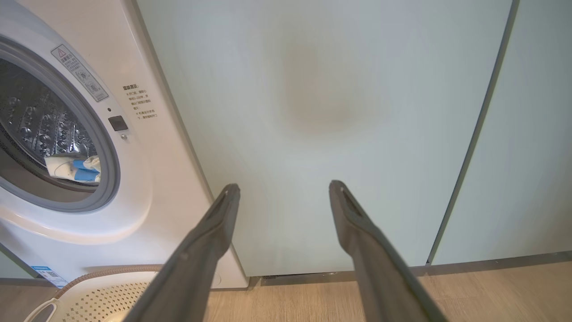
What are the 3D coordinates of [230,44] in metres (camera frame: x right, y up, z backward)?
(-0.060, 0.132, -0.247)

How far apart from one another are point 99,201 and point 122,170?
0.109 metres

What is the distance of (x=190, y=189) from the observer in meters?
0.364

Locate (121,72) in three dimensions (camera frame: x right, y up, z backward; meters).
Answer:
(-0.200, 0.109, -0.263)

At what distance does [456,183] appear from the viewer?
0.353m

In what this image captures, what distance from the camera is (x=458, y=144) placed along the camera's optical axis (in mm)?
315

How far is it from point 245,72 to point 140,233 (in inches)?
15.27

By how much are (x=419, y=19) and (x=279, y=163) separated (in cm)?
24.6

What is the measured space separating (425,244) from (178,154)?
19.44 inches

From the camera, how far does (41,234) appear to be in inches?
17.78

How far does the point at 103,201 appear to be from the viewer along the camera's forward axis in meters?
0.413

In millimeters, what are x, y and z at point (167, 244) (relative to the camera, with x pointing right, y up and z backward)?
(-242, -174, -450)

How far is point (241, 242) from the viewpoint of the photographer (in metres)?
0.436

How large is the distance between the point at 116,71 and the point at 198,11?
12.9 centimetres

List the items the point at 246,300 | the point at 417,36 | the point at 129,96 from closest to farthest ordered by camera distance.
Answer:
the point at 417,36 < the point at 129,96 < the point at 246,300

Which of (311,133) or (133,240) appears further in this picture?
(133,240)

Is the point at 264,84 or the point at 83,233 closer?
the point at 264,84

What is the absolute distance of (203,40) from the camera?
9.63 inches

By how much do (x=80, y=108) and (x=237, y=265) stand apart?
406mm

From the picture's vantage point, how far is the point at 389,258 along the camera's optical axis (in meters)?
0.065

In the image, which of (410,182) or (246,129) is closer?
(246,129)

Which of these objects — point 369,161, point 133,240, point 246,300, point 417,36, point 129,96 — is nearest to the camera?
point 417,36

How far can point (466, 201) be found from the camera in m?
0.374
